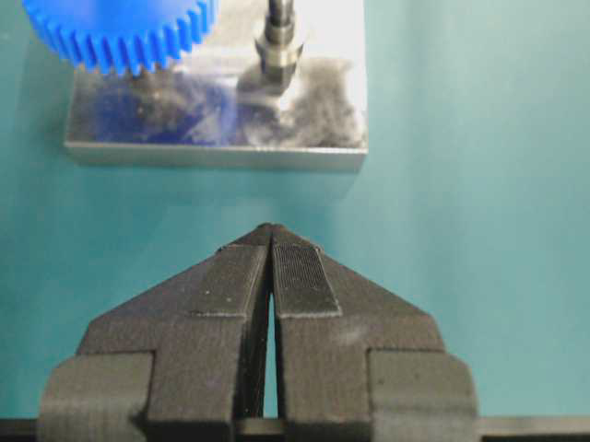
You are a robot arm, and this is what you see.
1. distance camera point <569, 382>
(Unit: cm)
Maybe 27.1 centimetres.
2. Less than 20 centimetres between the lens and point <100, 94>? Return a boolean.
False
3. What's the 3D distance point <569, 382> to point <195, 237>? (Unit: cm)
They're about 19.0 centimetres apart.
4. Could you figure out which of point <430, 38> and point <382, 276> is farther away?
Point <430, 38>.
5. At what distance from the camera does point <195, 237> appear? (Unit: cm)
Its depth is about 29.1 centimetres.
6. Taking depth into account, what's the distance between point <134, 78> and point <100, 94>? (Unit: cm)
About 1.8 centimetres apart.
